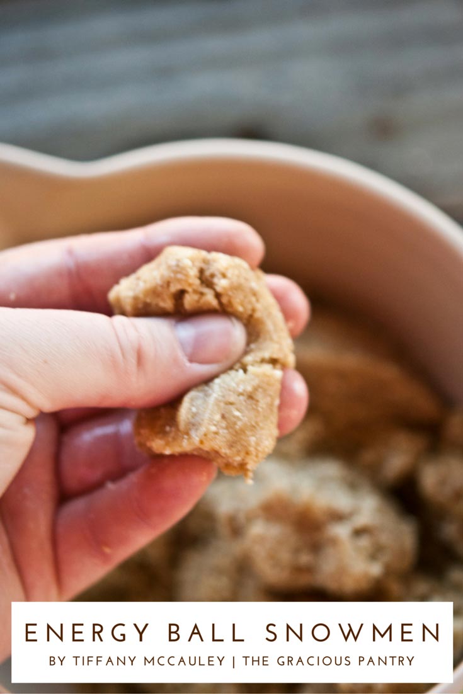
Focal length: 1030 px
Judging by the image, how wide do you think the crumbly dough at (x=232, y=393) is (millimeters)? 44
What is the depth value of the crumbly dough at (x=232, y=393) (millimeters)? 266
